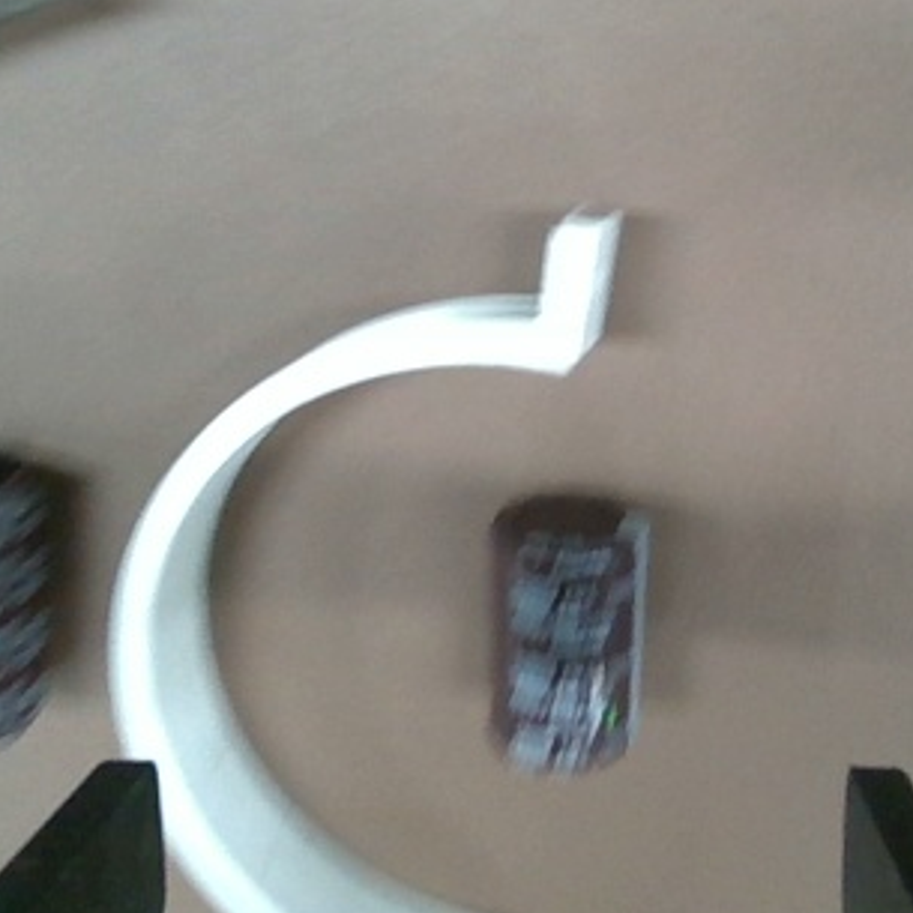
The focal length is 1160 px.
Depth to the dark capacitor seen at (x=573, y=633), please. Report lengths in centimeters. roughly 22.3 cm
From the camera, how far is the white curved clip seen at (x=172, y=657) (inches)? roughly 9.8 in
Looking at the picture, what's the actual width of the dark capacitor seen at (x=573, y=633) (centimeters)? roughly 3.1 cm
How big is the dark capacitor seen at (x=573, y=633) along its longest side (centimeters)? roughly 5.5 cm
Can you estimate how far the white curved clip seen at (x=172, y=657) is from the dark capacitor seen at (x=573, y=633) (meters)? roughly 0.090 m
